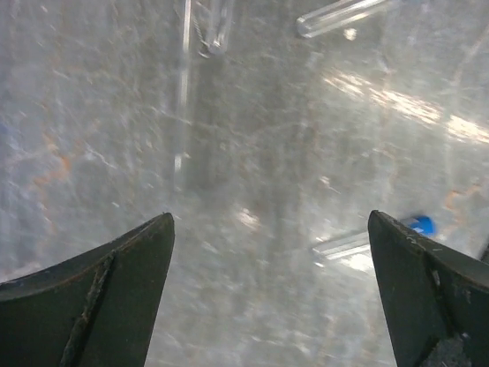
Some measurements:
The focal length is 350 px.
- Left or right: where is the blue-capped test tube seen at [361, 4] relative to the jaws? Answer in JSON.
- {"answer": "right"}
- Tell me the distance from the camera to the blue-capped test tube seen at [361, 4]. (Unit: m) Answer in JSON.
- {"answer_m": 0.224}
